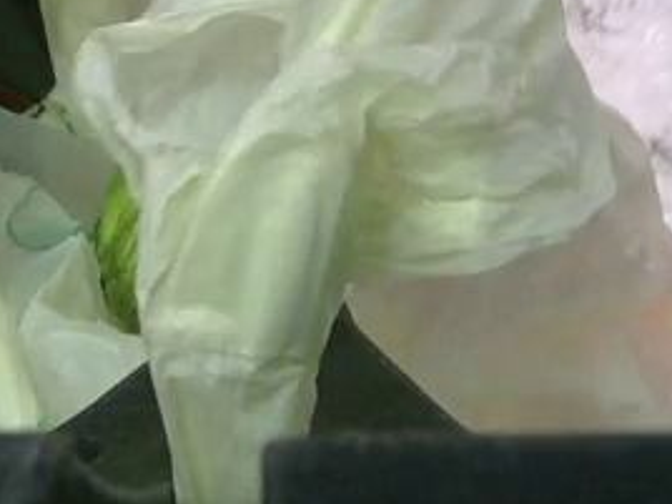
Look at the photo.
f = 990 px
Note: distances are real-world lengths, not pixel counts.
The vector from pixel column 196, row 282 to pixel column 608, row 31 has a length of 0.26 m.
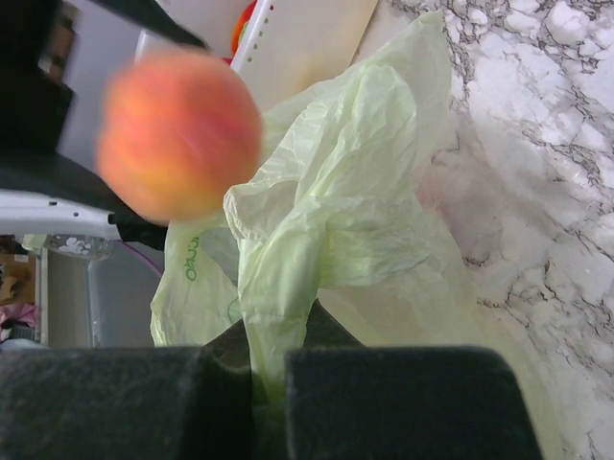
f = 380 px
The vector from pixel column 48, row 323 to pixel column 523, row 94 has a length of 2.23 m.
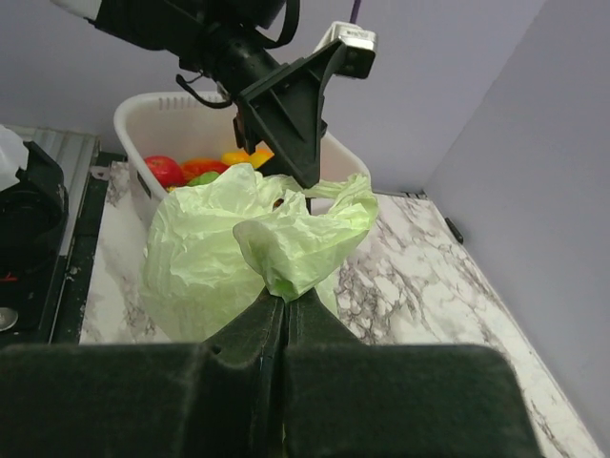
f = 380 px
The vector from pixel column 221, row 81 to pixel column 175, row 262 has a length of 0.24 m.
